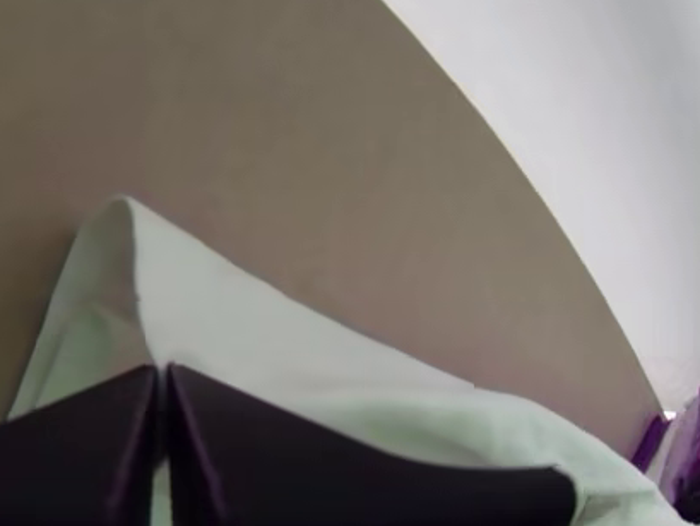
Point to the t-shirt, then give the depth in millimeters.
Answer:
[267,328], 222 millimeters

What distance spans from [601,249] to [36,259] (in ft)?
1.50

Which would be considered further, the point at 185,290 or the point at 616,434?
the point at 616,434

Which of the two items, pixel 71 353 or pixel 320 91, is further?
pixel 320 91

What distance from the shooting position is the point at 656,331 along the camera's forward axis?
632mm

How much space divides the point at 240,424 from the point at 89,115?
5.43 inches

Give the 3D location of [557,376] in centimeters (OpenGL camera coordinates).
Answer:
(16.2, -8.4, -42.8)

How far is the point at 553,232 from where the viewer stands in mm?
401

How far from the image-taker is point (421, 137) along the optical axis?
11.32 inches

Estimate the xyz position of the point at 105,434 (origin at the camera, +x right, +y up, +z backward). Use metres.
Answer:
(-0.028, -0.021, -0.063)

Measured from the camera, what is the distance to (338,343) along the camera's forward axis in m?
0.25

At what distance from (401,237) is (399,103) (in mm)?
62

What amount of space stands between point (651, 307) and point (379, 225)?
18.28 inches

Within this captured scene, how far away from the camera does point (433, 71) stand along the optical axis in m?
0.29

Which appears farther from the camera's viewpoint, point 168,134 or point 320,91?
point 320,91

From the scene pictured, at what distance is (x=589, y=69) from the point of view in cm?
35.2

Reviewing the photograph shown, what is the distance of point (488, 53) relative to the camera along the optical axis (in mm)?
367

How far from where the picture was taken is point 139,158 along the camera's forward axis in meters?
0.18
